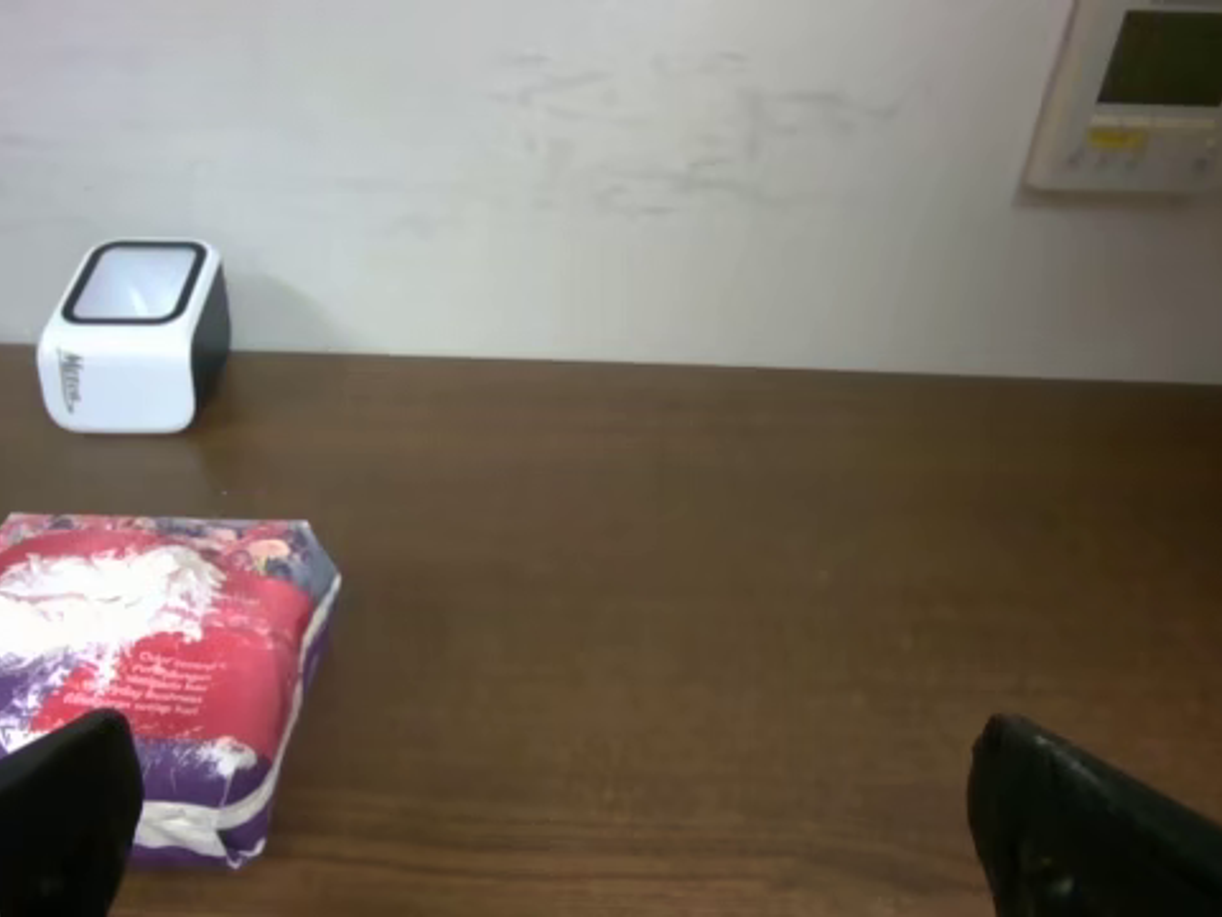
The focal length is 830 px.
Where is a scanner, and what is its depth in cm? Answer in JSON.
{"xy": [133, 332], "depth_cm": 48.6}
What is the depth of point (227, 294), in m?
0.61
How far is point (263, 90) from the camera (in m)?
0.54
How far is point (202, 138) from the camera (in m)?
0.56
